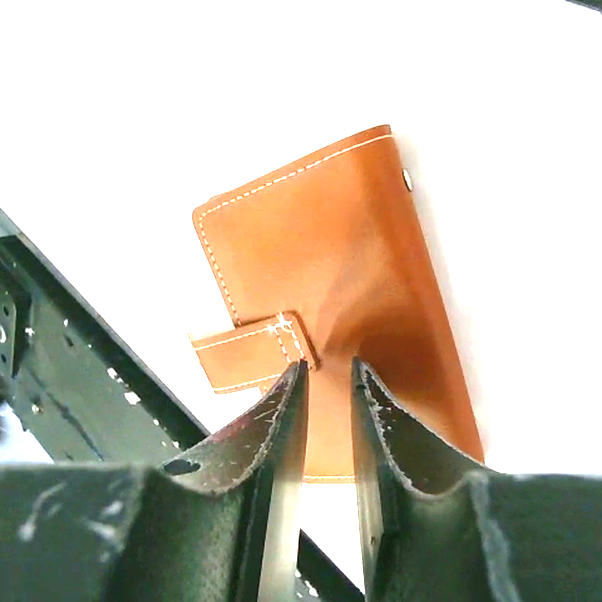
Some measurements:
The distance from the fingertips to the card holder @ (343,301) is two centimetres.
